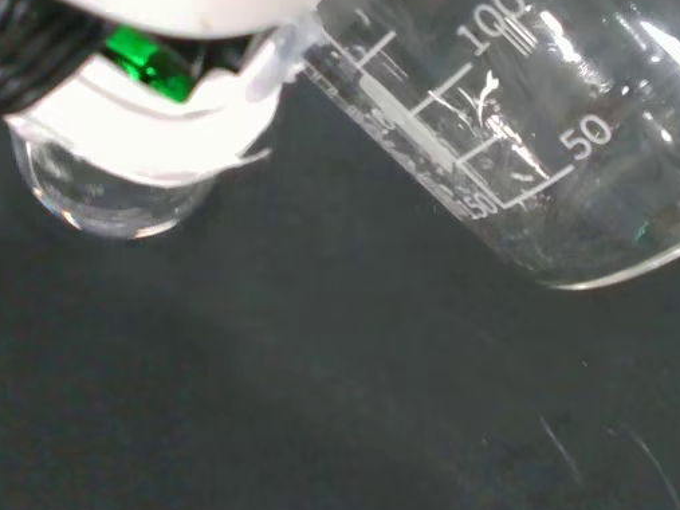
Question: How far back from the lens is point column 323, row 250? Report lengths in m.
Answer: Close to 0.287 m.

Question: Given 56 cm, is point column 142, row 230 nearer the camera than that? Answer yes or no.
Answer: yes

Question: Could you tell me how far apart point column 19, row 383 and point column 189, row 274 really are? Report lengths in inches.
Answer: Roughly 2.4 in.

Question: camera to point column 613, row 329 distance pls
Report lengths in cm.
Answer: I'd estimate 31.3 cm.

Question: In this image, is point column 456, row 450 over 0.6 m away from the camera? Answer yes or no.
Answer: no

